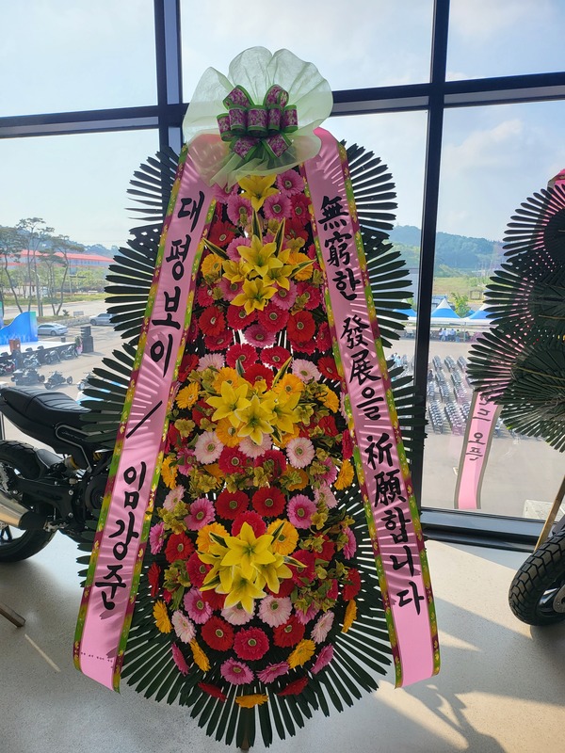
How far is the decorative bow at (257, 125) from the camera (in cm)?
185.0
